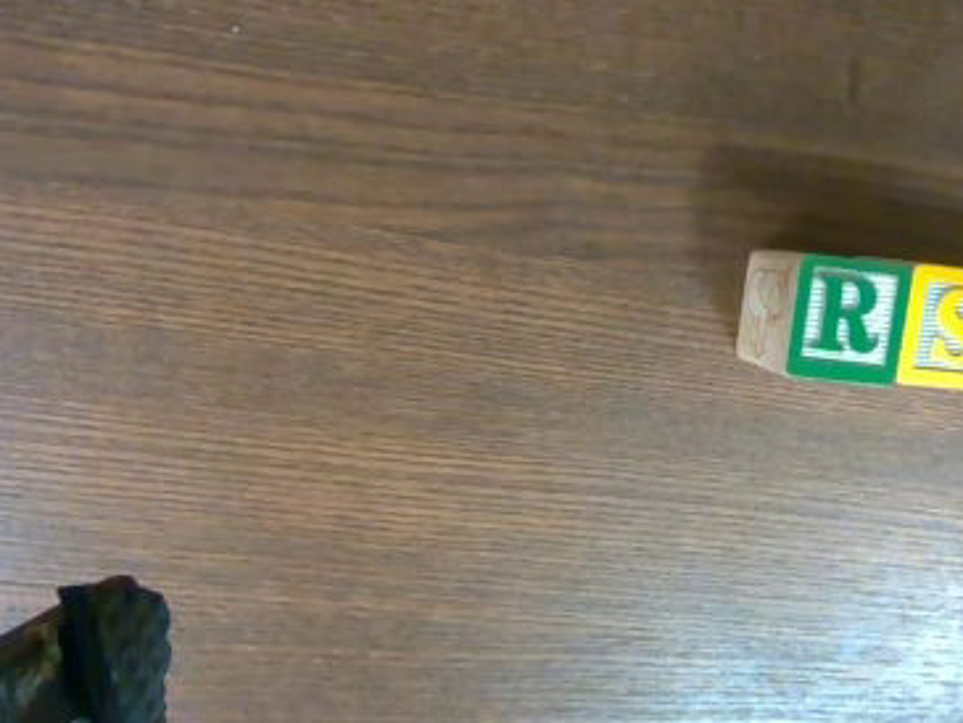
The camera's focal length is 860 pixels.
Q1. Which way should someone move the green-bordered cube @ column 824, row 315 so it appears centred left-to-right in the photo, with the camera unchanged?
A1. Left.

Q2. Based on the image, is the green-bordered cube @ column 824, row 315 more than 9.4 cm across?
A2. No.

